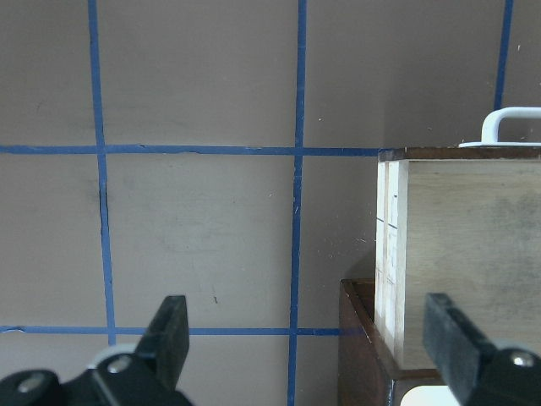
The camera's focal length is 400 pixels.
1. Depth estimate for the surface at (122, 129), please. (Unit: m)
0.472 meters
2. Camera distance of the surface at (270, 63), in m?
0.462 meters
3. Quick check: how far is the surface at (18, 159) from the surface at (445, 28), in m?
0.532 meters
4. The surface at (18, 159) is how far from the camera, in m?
0.476 meters
